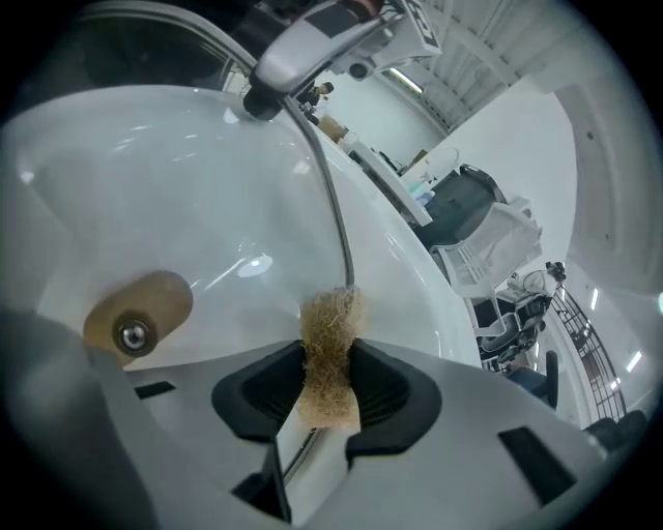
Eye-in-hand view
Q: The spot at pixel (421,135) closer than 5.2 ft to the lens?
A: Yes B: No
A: B
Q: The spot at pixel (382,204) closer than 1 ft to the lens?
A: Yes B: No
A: A
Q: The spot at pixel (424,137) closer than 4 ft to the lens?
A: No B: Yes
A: A
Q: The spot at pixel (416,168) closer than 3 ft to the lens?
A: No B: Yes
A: A
